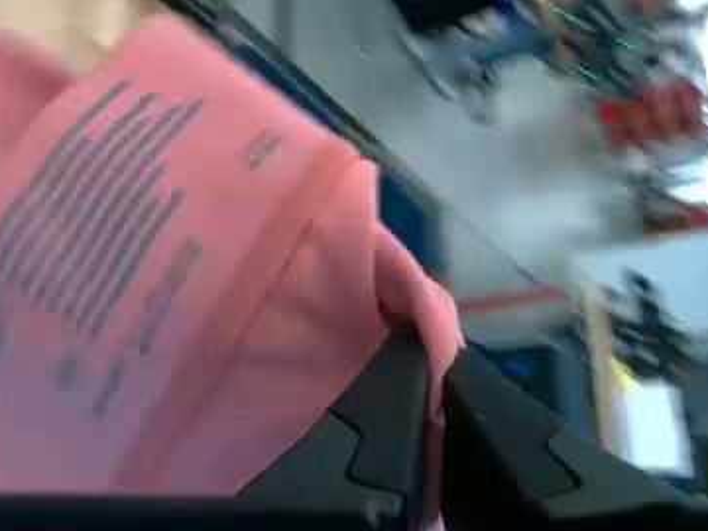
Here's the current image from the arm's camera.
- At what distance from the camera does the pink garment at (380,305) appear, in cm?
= 11.2
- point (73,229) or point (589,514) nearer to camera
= point (589,514)
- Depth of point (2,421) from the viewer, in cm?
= 12.4
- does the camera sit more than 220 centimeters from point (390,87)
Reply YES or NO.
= YES
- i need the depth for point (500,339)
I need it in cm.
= 281.3
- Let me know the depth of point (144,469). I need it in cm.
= 11.9
